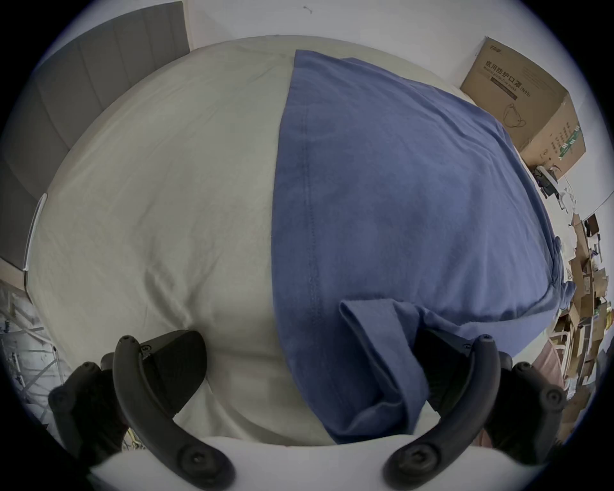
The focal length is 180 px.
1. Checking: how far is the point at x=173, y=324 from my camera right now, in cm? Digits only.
7.7
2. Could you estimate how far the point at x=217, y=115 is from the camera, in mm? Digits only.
127
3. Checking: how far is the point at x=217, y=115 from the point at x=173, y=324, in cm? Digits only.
17.2
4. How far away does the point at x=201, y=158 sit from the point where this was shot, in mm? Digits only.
109
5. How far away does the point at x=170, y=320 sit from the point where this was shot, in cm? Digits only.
7.8
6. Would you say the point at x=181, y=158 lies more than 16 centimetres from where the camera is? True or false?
False
